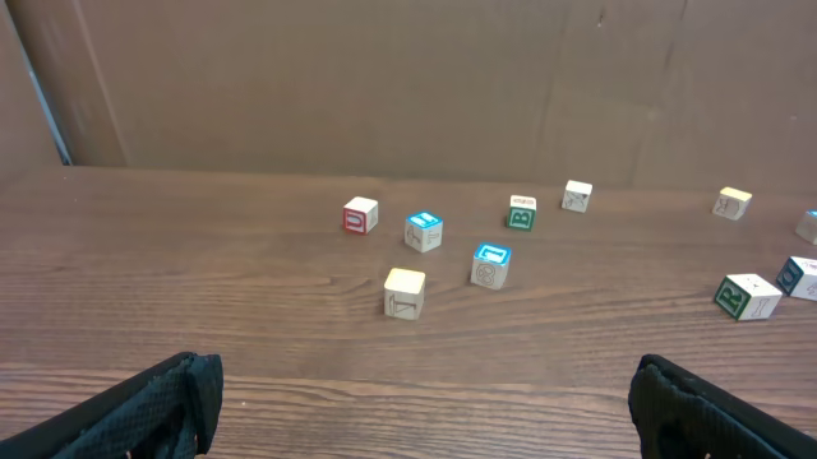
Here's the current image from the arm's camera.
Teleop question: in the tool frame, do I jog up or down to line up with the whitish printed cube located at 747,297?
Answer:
down
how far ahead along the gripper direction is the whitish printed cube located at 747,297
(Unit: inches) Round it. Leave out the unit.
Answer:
9
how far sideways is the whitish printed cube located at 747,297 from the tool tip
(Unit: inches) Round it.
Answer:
12 to the right
